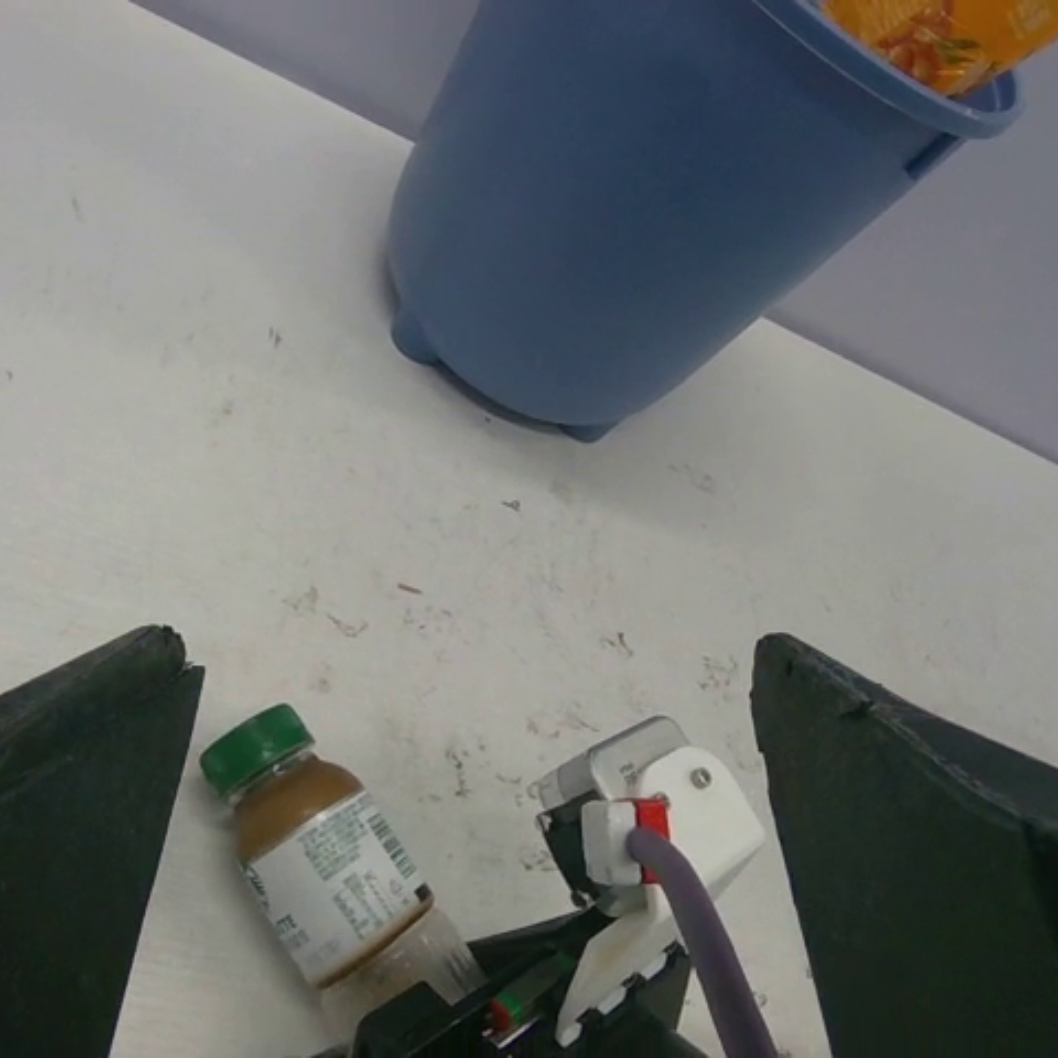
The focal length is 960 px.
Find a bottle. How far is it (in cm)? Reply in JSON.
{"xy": [331, 876], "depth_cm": 32.7}
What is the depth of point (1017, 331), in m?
0.792
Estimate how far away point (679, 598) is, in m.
0.560
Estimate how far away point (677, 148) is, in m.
0.388
